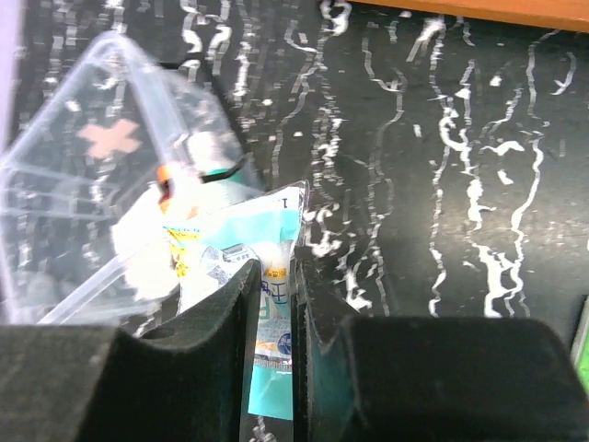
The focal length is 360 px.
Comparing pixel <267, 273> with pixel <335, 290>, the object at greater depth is pixel <335, 290>.
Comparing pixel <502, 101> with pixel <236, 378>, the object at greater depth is pixel <502, 101>.
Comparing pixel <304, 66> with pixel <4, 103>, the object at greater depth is pixel <4, 103>.
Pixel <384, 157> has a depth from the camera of 11.1 inches.
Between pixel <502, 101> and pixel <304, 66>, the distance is 6.5 inches.
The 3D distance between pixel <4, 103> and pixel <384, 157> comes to 25.4 inches.
